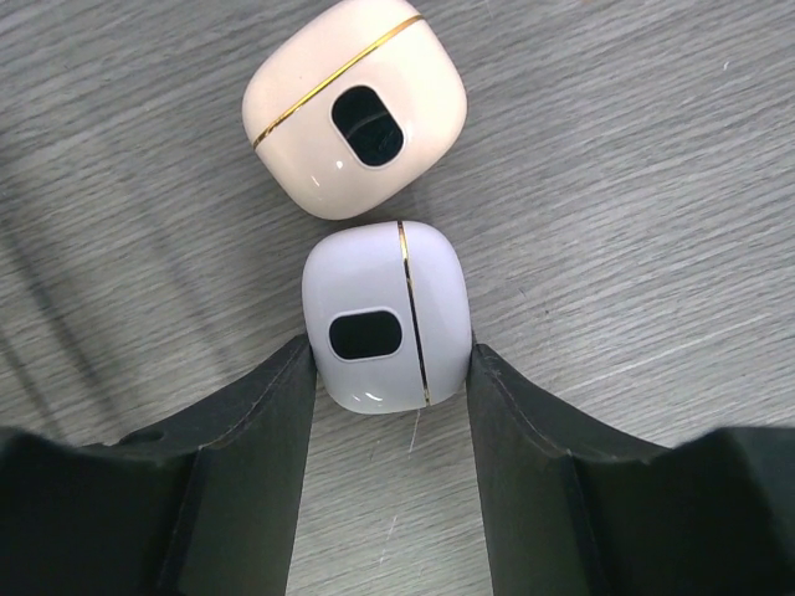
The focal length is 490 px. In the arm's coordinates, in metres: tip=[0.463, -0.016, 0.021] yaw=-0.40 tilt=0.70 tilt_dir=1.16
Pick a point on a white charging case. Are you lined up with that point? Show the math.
White charging case: pixel (385, 288)
Where the gripper would land if it went straight down: (390, 356)
Offset right in the image ≈ 0.000 m
Offset up in the image ≈ 0.024 m
Image right, in the arm's axes = (cos(yaw), sin(yaw)) = (cos(-0.40), sin(-0.40)) = (0.921, -0.389)
Image up, in the arm's axes = (-sin(yaw), cos(yaw)) = (0.389, 0.921)
Move = offset right × image right + offset up × image up = 0.000 × (0.921, -0.389) + 0.024 × (0.389, 0.921) = (0.009, 0.022) m
Goal = tip + move = (0.463, -0.016) + (0.009, 0.022) = (0.472, 0.006) m
Distance to move = √(0.009² + 0.022²) = 0.024 m
Lined up (within 0.02 m)? 0.024 ≥ 0.02, so no
